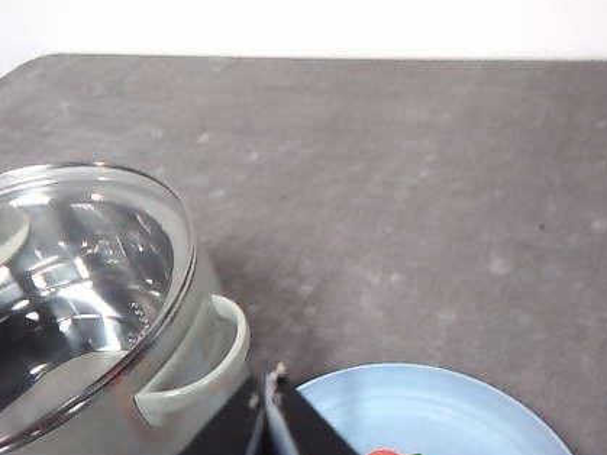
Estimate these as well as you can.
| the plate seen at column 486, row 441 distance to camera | 379 mm. |
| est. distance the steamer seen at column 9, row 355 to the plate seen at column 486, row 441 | 319 mm. |
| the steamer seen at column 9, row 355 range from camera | 443 mm. |
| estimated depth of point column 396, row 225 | 555 mm. |
